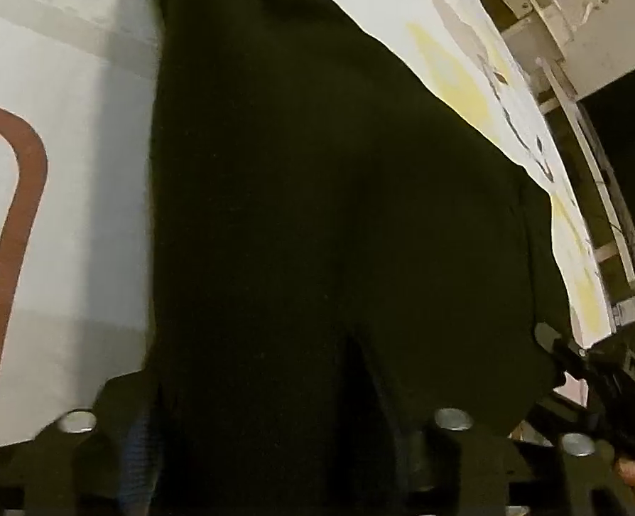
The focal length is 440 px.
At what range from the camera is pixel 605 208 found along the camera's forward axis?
1610mm

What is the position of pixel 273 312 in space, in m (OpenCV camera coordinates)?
(-0.011, 0.013, 0.107)

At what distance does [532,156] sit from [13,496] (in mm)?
781

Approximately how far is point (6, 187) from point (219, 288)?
70 millimetres

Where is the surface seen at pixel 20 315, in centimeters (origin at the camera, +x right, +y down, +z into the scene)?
(-7.7, 1.7, 9.4)

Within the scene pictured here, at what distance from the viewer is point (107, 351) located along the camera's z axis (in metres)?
0.110

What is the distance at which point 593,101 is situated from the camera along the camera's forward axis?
1800 mm

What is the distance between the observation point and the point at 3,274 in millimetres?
94

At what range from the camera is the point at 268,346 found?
4.07 inches

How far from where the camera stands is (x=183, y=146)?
11.6cm

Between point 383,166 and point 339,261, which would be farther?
point 383,166

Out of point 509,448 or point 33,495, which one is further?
point 509,448

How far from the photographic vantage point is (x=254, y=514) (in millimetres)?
93

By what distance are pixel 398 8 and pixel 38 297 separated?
1.588 ft

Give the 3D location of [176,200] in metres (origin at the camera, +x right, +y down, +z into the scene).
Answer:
(-0.038, -0.015, 0.113)

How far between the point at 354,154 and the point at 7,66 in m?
0.128

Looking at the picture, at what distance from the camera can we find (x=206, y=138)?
0.381 feet

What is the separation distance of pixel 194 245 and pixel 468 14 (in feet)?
3.426

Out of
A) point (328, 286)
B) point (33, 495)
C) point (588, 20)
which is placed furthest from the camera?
point (588, 20)

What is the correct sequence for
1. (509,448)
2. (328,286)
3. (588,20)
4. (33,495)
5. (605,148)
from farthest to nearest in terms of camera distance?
(588,20)
(605,148)
(328,286)
(509,448)
(33,495)

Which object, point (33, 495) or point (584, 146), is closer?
point (33, 495)

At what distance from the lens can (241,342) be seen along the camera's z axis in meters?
0.101

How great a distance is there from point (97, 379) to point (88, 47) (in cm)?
12.1
